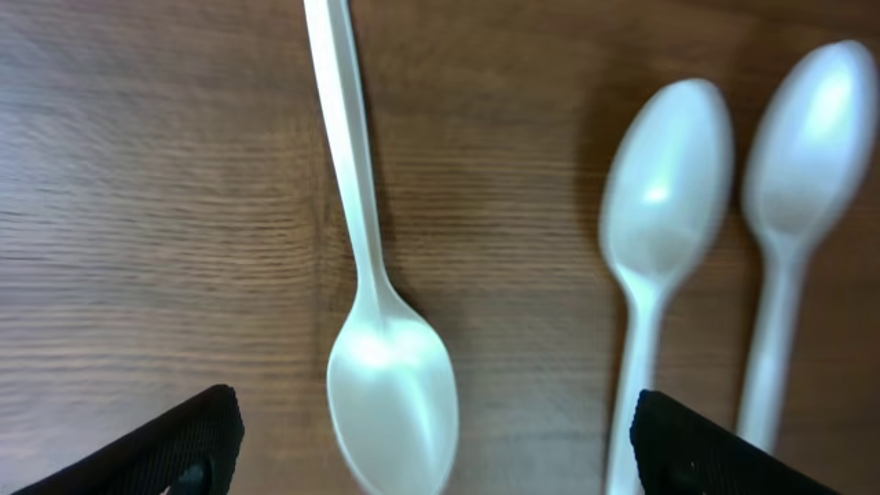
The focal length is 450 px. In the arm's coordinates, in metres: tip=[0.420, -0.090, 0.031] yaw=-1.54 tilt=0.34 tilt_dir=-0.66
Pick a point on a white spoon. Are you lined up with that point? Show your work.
White spoon: at (392, 398)
Where the gripper would land: (408, 345)
Error right in the image ~ -0.005 m
Error up in the image ~ -0.016 m
Image right, in the arm's axes = (cos(yaw), sin(yaw)) = (cos(-1.54), sin(-1.54)) = (0.031, -1.000)
Image up, in the arm's axes = (-sin(yaw), cos(yaw)) = (1.000, 0.031)
Move = error right * image right + error up * image up = -0.005 * (0.031, -1.000) + (-0.016) * (1.000, 0.031) = (-0.016, 0.005) m
New position = tip + move = (0.420, -0.090) + (-0.016, 0.005) = (0.404, -0.085) m
Length of the move = sqrt((-0.016)**2 + 0.005**2) = 0.017 m
Lined up (within 0.02 m)? 0.017 < 0.02, so yes
